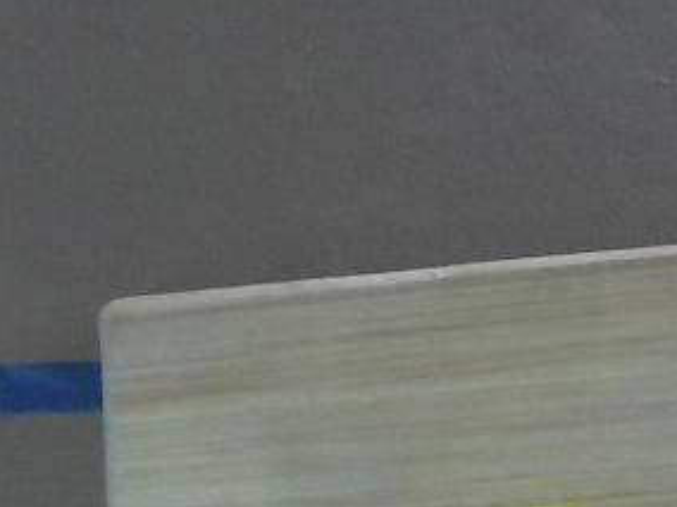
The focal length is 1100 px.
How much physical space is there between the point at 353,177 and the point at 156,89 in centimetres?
4.7

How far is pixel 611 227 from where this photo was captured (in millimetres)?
218

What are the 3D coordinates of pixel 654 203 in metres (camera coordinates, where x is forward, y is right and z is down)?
(0.216, 0.063, -0.010)

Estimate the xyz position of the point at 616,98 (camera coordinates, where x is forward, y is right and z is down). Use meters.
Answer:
(0.218, 0.056, -0.031)

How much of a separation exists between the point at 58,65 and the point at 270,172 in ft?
0.172

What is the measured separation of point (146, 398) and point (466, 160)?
77 mm

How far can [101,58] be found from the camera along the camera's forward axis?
23.9 centimetres

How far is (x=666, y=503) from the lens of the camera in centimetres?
19.6

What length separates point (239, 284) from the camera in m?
0.232

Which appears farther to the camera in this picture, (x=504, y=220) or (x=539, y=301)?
(x=504, y=220)

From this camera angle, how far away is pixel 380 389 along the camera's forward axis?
0.206 metres

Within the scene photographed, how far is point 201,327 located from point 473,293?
51 mm

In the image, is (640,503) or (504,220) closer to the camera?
(640,503)

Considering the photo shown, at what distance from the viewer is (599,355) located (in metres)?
0.199

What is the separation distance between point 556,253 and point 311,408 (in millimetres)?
57

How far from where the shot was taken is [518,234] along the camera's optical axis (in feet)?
0.725

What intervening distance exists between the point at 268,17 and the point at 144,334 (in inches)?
2.76

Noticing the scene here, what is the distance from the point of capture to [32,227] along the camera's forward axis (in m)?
0.240

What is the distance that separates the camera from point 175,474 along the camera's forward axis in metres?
0.213

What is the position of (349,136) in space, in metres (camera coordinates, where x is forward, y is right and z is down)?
(0.228, 0.002, -0.024)

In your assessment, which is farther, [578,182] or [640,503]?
[578,182]
